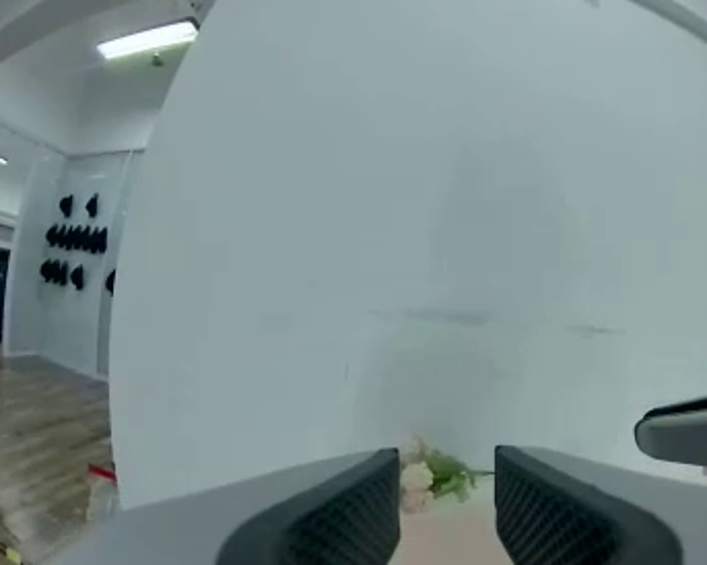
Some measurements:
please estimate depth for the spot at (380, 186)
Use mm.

580

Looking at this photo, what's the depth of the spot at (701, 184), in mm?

449

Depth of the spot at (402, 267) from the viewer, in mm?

557

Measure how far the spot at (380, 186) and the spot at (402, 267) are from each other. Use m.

0.160

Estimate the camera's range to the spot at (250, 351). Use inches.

23.3

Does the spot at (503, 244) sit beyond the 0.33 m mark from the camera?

Yes

